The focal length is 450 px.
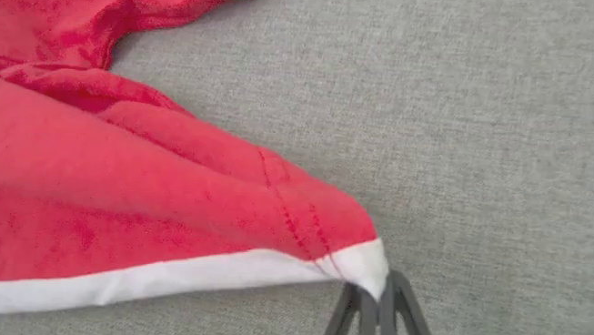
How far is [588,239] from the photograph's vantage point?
12.5cm

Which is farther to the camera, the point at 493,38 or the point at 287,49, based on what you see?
the point at 287,49

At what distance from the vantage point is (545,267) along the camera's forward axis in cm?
12.6

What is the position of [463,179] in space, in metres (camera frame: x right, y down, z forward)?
(0.057, 0.004, 0.148)

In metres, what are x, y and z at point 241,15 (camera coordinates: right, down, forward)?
(-0.024, -0.068, 0.222)

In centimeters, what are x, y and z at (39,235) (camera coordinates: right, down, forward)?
(-9.5, 2.6, 18.4)

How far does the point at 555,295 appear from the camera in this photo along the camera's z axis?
4.79 inches

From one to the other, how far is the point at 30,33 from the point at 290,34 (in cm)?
12.0

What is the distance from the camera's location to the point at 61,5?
23.9cm

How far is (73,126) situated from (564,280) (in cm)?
17.0

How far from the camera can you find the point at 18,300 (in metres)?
0.184

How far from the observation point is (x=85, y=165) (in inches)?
6.31

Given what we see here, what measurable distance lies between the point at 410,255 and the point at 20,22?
0.209 m

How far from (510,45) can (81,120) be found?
0.158 meters

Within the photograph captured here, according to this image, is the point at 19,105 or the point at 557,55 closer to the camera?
the point at 557,55

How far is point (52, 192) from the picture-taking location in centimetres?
16.5

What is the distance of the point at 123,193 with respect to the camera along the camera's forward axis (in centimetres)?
15.4

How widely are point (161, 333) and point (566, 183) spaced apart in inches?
5.93

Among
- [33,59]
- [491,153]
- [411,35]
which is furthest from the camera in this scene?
[33,59]

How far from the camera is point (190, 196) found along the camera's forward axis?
145 mm

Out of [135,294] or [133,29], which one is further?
[133,29]

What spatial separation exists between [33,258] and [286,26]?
0.136 m

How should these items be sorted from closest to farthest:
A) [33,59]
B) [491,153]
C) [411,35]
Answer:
[491,153]
[411,35]
[33,59]
